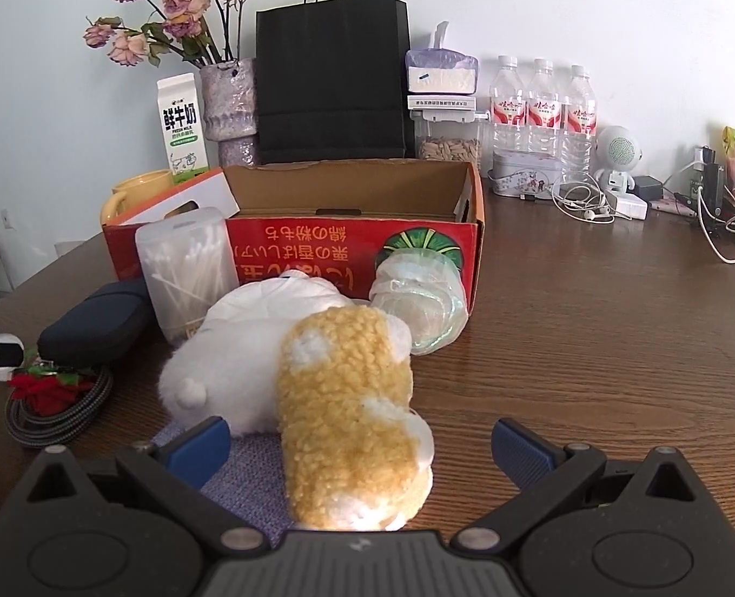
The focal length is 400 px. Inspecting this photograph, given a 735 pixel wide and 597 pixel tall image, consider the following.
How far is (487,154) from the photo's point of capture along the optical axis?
0.594 metres

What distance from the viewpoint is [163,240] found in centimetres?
23.4

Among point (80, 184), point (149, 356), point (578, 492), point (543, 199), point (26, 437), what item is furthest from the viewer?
point (80, 184)

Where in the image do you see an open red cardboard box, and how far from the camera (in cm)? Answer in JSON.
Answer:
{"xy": [350, 250], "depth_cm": 26.8}

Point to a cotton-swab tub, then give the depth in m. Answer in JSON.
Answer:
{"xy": [188, 271], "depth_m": 0.247}

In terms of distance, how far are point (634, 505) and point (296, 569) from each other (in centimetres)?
5.9

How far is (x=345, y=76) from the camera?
563 millimetres

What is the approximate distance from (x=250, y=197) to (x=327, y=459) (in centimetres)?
45.2

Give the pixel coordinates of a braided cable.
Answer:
(64, 430)

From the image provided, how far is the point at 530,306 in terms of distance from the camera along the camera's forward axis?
290 mm

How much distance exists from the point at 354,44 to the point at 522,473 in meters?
0.624

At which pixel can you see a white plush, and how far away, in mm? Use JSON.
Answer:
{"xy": [253, 347], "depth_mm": 165}

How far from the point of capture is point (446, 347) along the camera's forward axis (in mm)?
250

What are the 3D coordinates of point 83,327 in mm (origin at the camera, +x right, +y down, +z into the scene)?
(-176, 15, 204)

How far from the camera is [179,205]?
0.412 meters

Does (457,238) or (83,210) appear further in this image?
(83,210)

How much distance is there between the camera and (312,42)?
1.812 ft

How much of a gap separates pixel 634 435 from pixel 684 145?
2.236ft

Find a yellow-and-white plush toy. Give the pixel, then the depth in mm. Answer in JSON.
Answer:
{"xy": [356, 423], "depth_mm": 130}

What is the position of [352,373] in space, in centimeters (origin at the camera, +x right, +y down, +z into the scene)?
(-0.6, 2.8, 14.7)

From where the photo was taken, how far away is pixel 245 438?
0.174 meters

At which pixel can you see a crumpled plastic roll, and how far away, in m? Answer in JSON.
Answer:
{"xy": [421, 298], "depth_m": 0.214}

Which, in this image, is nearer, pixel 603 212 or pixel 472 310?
pixel 472 310
